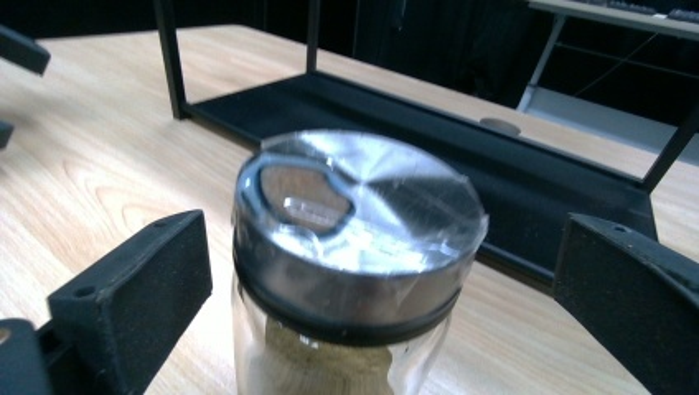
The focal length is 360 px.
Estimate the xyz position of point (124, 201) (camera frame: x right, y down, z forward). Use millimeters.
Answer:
(-146, 3, 231)

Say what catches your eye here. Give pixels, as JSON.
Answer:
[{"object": "shiny metal lid", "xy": [355, 239]}]

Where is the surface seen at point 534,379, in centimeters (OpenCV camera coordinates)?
(8.6, 8.5, 16.5)

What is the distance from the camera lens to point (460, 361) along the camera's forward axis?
0.547ft

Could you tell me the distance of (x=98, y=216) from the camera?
0.217m

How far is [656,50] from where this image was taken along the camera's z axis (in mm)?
1322

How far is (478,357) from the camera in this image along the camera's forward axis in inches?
6.69

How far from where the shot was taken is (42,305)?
0.544 ft

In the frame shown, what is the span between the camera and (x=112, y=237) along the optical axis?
20.5 centimetres

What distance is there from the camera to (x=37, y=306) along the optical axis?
16.4 centimetres

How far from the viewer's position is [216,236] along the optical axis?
21.9 cm
